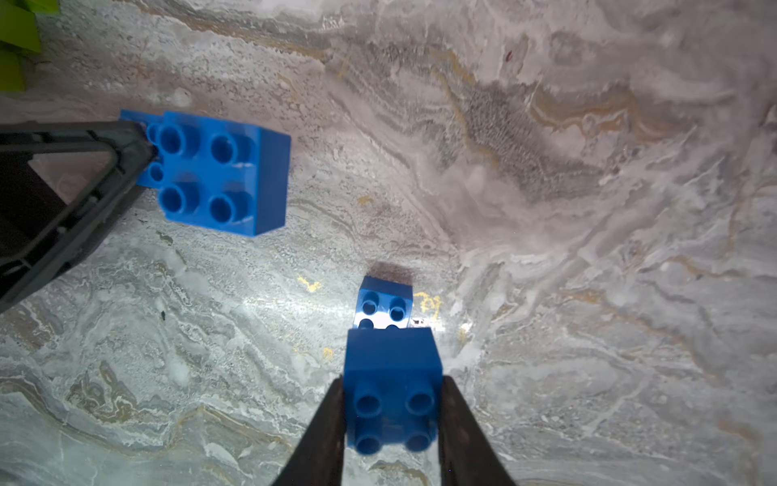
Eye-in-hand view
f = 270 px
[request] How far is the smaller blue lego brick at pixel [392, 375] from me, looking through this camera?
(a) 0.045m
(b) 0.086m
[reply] b
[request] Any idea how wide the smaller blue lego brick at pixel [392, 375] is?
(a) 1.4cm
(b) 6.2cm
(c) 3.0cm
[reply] c
